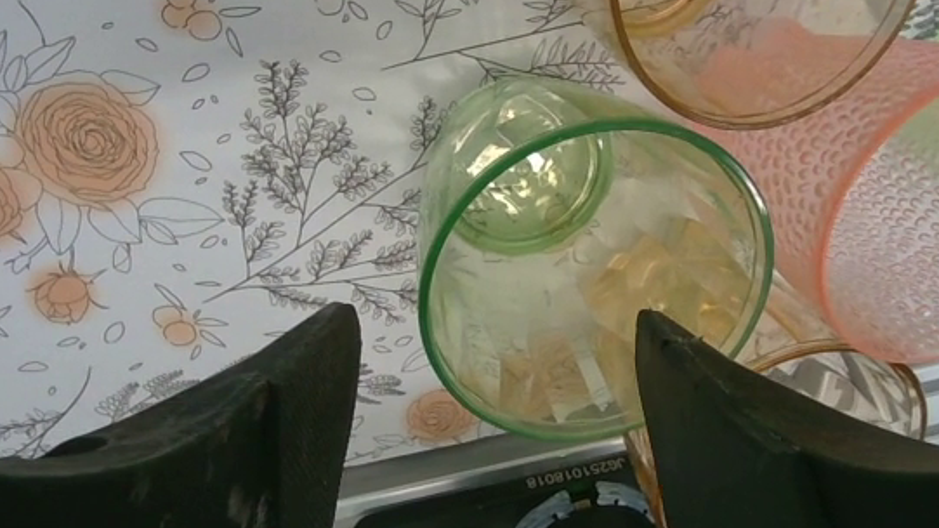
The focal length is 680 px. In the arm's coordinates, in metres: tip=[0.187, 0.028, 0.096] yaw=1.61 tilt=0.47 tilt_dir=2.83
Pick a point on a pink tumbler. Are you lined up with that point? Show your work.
Pink tumbler: at (906, 191)
Going straight down, the gripper lands at: (450, 179)
Gap right in the picture ≈ 0.093 m
Gap up in the picture ≈ 0.024 m
Picture right, in the arm's axes = (cos(yaw), sin(yaw)) = (cos(1.61), sin(1.61)) = (-0.039, 0.999)
Picture up, in the arm's axes = (-sin(yaw), cos(yaw)) = (-0.999, -0.039)
Move = gap right · picture right + gap up · picture up = 0.093 · (-0.039, 0.999) + 0.024 · (-0.999, -0.039) = (-0.028, 0.092) m
Goal = tip + move = (0.187, 0.028) + (-0.028, 0.092) = (0.159, 0.120) m
Distance to move = √((-0.028)² + 0.092²) = 0.096 m
Lined up (within 0.02 m)? 0.096 ≥ 0.02, so no
